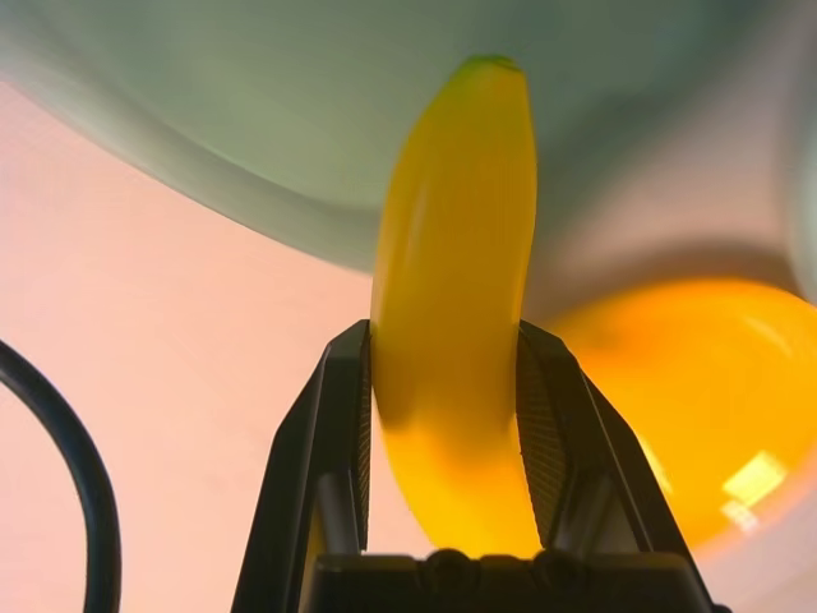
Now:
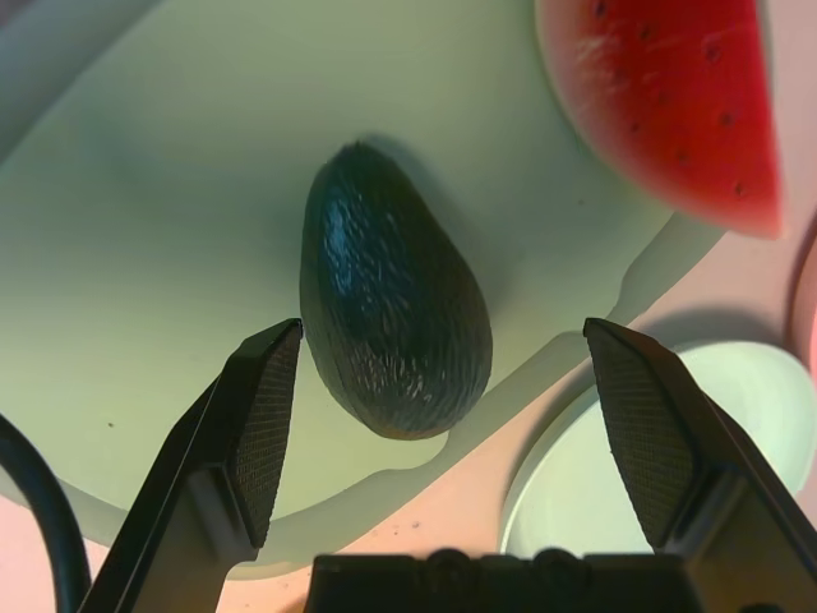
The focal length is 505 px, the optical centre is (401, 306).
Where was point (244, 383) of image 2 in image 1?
on the gripper
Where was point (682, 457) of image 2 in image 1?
on the gripper
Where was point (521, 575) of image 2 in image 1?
on the gripper
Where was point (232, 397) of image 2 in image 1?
on the gripper
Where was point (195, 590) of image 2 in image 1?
on the gripper
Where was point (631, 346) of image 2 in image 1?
on the gripper
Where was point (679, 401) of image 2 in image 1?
on the gripper
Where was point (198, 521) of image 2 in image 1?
on the gripper
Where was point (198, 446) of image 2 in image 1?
on the gripper
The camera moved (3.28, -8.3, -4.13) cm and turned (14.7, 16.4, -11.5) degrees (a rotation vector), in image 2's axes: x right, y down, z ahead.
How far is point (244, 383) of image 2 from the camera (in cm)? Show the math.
Match in image 1: it moves with the camera, so can't triangulate
Depth by eye ≈ 9.7 cm
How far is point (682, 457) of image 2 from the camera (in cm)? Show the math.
Match in image 1: it moves with the camera, so can't triangulate
Depth by eye ≈ 8.3 cm
